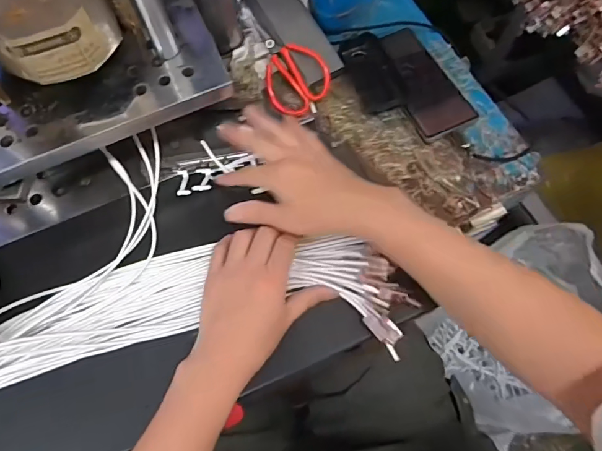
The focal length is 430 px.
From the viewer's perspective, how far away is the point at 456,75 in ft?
1.801

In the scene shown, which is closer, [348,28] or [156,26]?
[156,26]

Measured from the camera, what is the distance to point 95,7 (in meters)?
0.337

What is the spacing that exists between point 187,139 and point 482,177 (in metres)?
0.352

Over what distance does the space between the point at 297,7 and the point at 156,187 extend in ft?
0.936

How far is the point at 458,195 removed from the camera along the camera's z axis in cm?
49.7

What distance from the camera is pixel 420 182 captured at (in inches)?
19.82

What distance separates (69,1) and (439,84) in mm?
426

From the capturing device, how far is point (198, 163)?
0.501m

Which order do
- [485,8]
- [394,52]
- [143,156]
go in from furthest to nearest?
[485,8] → [394,52] → [143,156]

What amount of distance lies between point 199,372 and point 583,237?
2.159 feet

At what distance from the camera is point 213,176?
1.642 feet

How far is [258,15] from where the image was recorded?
1.719ft

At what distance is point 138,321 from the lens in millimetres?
441

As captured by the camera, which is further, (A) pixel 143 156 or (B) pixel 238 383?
(A) pixel 143 156

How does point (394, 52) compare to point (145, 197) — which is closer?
point (145, 197)

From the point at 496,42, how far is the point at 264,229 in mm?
1494

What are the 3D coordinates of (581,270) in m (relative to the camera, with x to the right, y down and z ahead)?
(0.472, 0.073, 0.777)

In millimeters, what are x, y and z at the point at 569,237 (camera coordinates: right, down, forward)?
(442, 18, 754)

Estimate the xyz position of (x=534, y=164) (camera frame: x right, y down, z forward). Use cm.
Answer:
(26.3, -7.1, 50.7)

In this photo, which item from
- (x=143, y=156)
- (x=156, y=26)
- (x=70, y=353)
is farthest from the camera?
(x=143, y=156)

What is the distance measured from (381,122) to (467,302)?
0.236 metres

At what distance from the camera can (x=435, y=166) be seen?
511 millimetres
